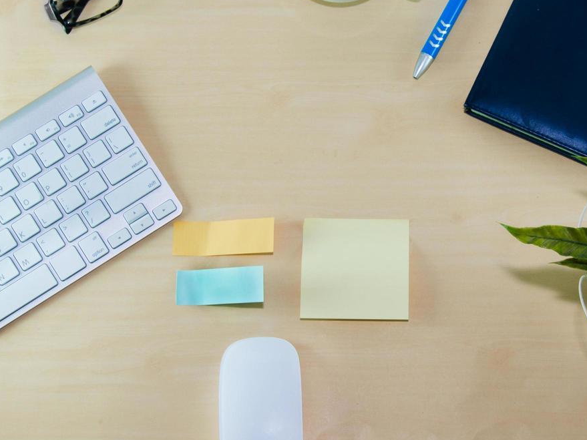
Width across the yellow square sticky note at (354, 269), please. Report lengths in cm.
7.4 cm
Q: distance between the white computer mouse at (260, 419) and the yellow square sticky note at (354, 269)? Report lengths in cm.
12.2 cm
